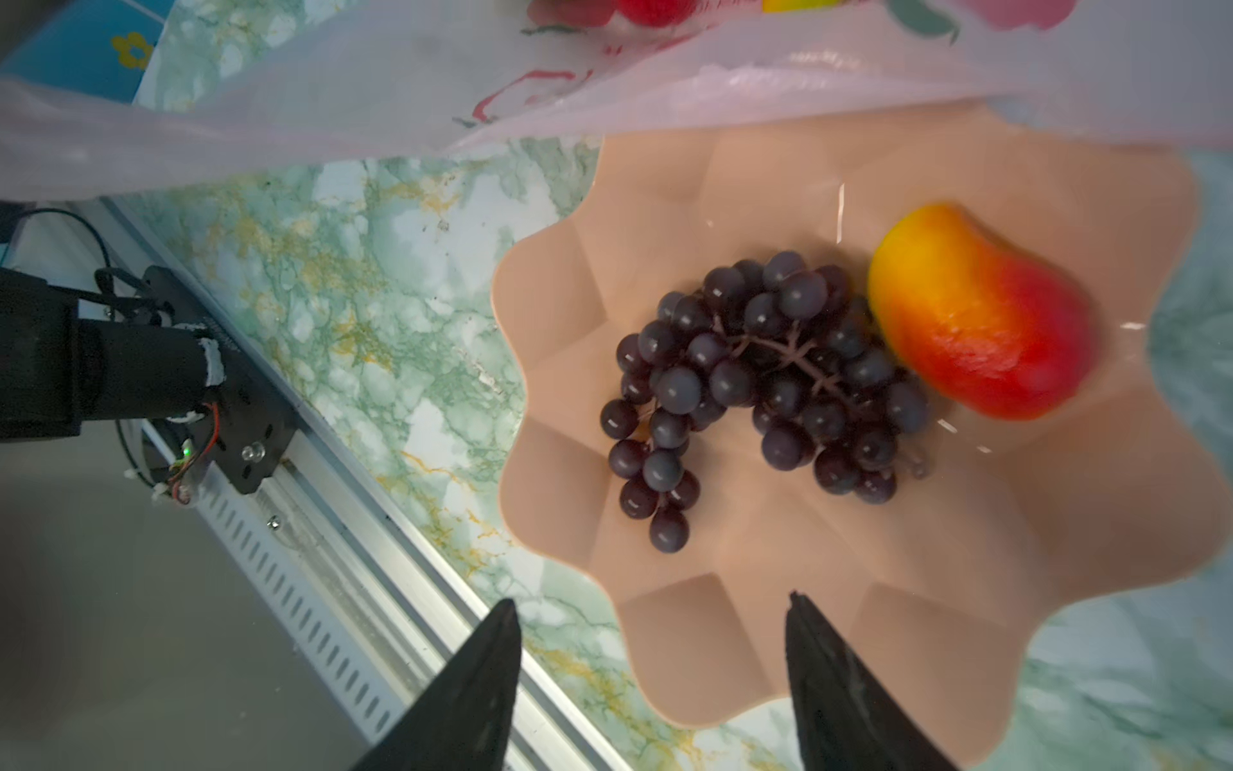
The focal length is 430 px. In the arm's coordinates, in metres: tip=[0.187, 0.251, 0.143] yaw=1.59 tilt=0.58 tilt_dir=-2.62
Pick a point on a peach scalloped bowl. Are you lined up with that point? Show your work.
Peach scalloped bowl: pixel (734, 641)
Spot straight below the gripper: (719, 492)
Error right in the image ≈ 0.009 m
Error up in the image ≈ -0.052 m
Image right, in the arm's axes = (cos(yaw), sin(yaw)) = (cos(1.59), sin(1.59)) = (-0.019, 1.000)
Image up, in the arm's axes = (-sin(yaw), cos(yaw)) = (-1.000, -0.019)
Move = error right × image right + error up × image up = 0.009 × (-0.019, 1.000) + (-0.052) × (-1.000, -0.019) = (0.052, 0.010) m
New position = tip + move = (0.187, 0.251) + (0.052, 0.010) = (0.239, 0.261) m
Length of the move = √(0.052² + 0.010²) = 0.053 m
Lined up (within 0.02 m)? 0.053 ≥ 0.02, so no
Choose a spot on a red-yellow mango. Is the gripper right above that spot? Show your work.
Red-yellow mango: pixel (980, 313)
Spot straight below the gripper: (719, 492)
Error right in the image ≈ 0.090 m
Error up in the image ≈ 0.070 m
Image right, in the arm's axes = (cos(yaw), sin(yaw)) = (cos(1.59), sin(1.59)) = (-0.019, 1.000)
Image up, in the arm's axes = (-sin(yaw), cos(yaw)) = (-1.000, -0.019)
Move = error right × image right + error up × image up = 0.090 × (-0.019, 1.000) + 0.070 × (-1.000, -0.019) = (-0.072, 0.089) m
New position = tip + move = (0.187, 0.251) + (-0.072, 0.089) = (0.115, 0.340) m
Length of the move = √((-0.072)² + 0.089²) = 0.114 m
Lined up (within 0.02 m)? 0.114 ≥ 0.02, so no
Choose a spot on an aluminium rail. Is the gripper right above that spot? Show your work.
Aluminium rail: pixel (320, 534)
Spot straight below the gripper: (719, 492)
Error right in the image ≈ -0.283 m
Error up in the image ≈ -0.049 m
Image right, in the arm's axes = (cos(yaw), sin(yaw)) = (cos(1.59), sin(1.59)) = (-0.019, 1.000)
Image up, in the arm's axes = (-sin(yaw), cos(yaw)) = (-1.000, -0.019)
Move = error right × image right + error up × image up = -0.283 × (-0.019, 1.000) + (-0.049) × (-1.000, -0.019) = (0.054, -0.282) m
New position = tip + move = (0.187, 0.251) + (0.054, -0.282) = (0.241, -0.031) m
Length of the move = √(0.054² + (-0.282)²) = 0.287 m
Lined up (within 0.02 m)? 0.287 ≥ 0.02, so no
